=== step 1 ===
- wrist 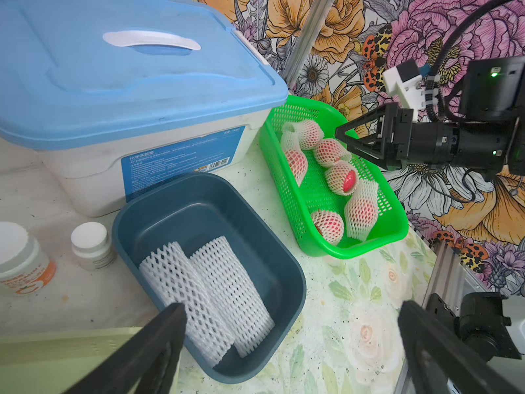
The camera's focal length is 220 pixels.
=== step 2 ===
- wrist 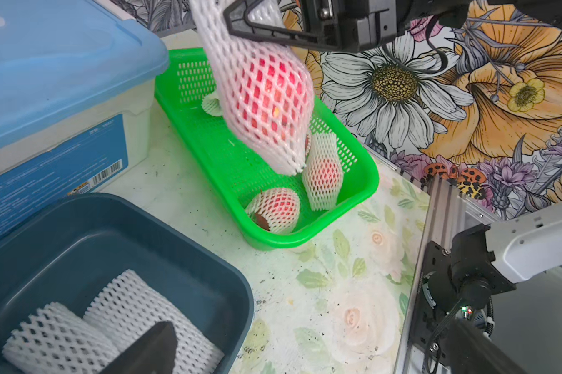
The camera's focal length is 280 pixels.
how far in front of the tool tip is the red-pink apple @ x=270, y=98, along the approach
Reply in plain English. 14.5 cm in the pointing direction.
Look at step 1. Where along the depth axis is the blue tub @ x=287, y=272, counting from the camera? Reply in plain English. Close to 34.2 cm.
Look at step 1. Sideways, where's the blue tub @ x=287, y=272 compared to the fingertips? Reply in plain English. 1.2 cm left, more or less.
